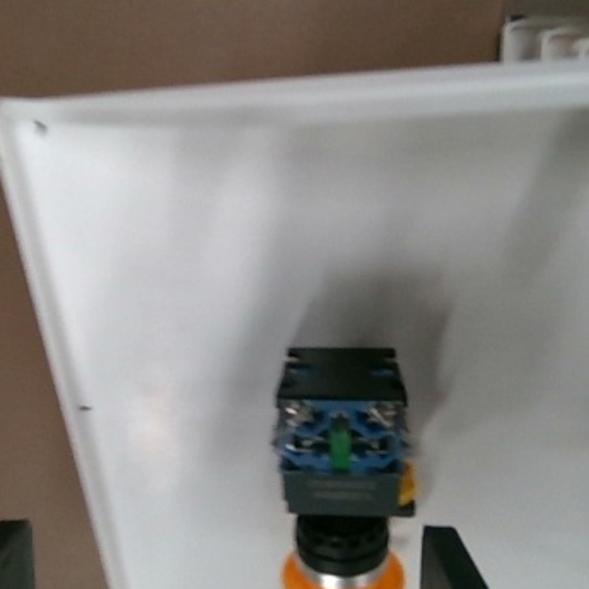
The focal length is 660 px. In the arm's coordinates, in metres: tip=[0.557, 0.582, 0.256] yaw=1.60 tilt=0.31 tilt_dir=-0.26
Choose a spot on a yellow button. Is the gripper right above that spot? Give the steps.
Yellow button: pixel (345, 465)
Where the gripper would land: (258, 399)
Offset right in the image ≈ 0.028 m
Offset up in the image ≈ 0.000 m
Image right, in the arm's axes = (cos(yaw), sin(yaw)) = (cos(1.60), sin(1.60)) = (-0.029, 1.000)
Image up, in the arm's axes = (-sin(yaw), cos(yaw)) = (-1.000, -0.029)
Move = offset right * image right + offset up * image up = 0.028 * (-0.029, 1.000) + 0.000 * (-1.000, -0.029) = (-0.001, 0.028) m
New position = tip + move = (0.557, 0.582) + (-0.001, 0.028) = (0.556, 0.610) m
Length of the move = sqrt((-0.001)^2 + 0.028^2) = 0.028 m
Lined up (within 0.02 m)? 0.028 >= 0.02, so no
